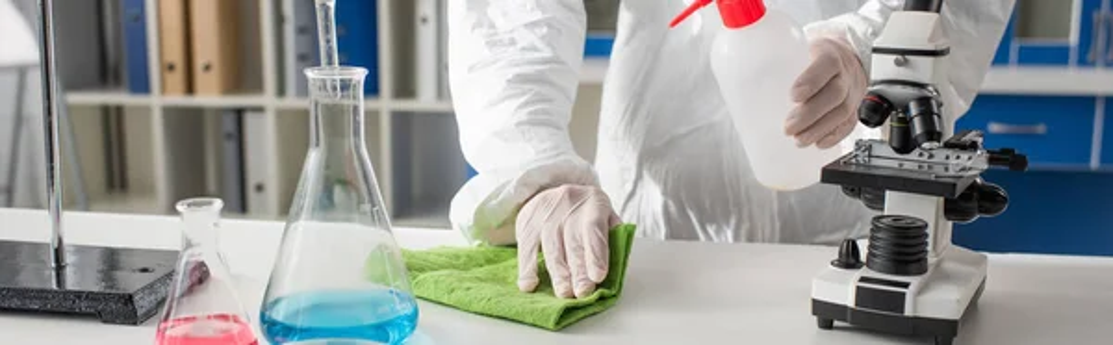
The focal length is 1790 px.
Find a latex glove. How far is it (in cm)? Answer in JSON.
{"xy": [564, 240], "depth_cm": 171.9}
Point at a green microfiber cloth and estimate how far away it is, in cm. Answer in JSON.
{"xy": [499, 282], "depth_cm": 169.6}
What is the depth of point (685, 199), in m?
2.202
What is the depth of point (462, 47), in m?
2.109
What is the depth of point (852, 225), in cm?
216.9
